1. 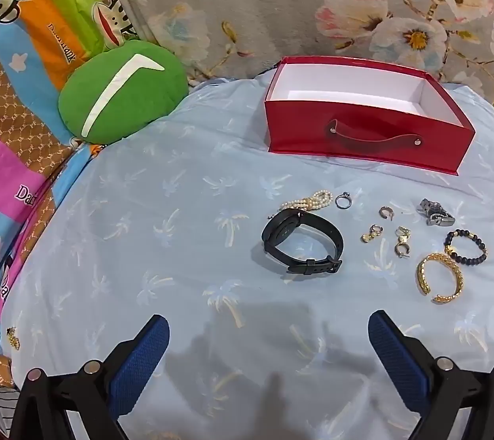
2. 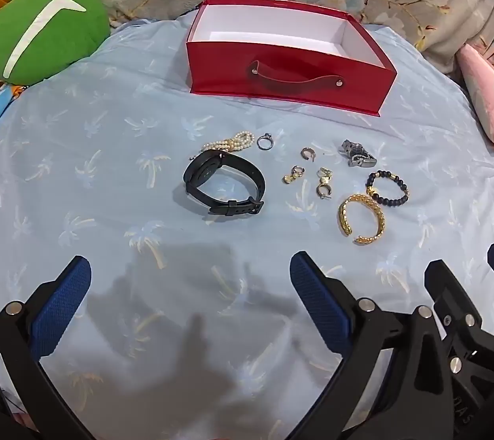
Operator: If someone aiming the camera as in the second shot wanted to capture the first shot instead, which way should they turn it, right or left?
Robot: Left.
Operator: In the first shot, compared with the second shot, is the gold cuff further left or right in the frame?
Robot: Right.
